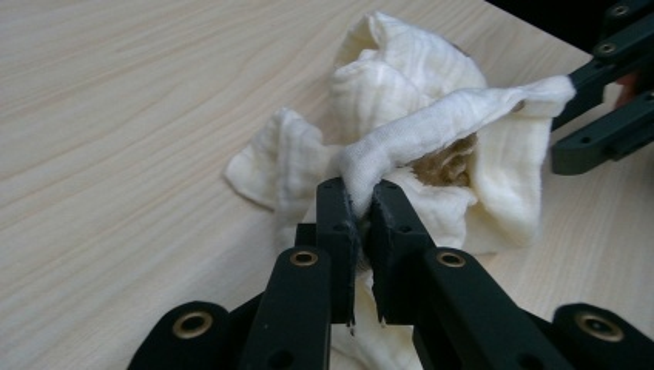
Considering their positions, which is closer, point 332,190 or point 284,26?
point 332,190

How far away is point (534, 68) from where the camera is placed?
0.903ft

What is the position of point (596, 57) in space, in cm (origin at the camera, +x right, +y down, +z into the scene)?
(12.6, -6.0, 15.6)

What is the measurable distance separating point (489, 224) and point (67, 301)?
6.48 inches

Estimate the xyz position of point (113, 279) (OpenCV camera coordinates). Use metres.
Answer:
(-0.085, 0.037, 0.131)

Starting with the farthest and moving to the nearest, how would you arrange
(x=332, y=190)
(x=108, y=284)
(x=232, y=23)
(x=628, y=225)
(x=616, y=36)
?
(x=232, y=23)
(x=628, y=225)
(x=616, y=36)
(x=108, y=284)
(x=332, y=190)

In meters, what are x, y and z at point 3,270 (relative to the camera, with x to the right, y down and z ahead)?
(-0.123, 0.032, 0.127)

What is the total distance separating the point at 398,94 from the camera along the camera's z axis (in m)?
0.127

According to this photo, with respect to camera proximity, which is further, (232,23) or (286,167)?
(232,23)

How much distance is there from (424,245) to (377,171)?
29mm

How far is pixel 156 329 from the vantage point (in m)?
0.056

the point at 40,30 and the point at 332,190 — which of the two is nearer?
the point at 332,190

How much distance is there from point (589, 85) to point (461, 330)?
0.526 feet

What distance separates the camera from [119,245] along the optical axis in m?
0.139

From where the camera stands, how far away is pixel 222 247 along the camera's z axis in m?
0.147

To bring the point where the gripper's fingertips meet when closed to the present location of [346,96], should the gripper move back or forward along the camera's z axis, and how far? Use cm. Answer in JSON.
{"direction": "forward", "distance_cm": 2.0}

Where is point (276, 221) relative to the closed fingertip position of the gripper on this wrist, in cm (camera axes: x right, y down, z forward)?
(-3.2, 0.8, 3.3)

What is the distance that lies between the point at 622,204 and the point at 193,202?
0.245 metres

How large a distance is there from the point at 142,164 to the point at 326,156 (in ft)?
0.309

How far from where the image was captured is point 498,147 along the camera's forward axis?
0.114 m

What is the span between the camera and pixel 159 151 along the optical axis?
169 millimetres

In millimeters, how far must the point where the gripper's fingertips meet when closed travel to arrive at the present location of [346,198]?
19

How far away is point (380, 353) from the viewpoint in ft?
0.319

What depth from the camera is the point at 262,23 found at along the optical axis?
0.249 m

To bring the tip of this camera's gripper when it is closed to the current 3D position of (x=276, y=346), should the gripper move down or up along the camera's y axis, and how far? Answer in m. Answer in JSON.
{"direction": "down", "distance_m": 0.016}

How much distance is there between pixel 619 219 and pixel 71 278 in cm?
27.8

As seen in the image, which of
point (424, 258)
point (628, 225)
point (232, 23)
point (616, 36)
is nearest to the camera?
point (424, 258)
